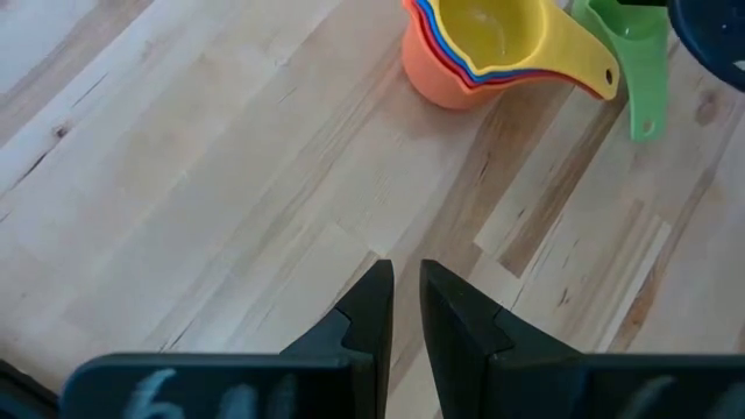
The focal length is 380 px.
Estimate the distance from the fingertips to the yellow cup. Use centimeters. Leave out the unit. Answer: 20.8
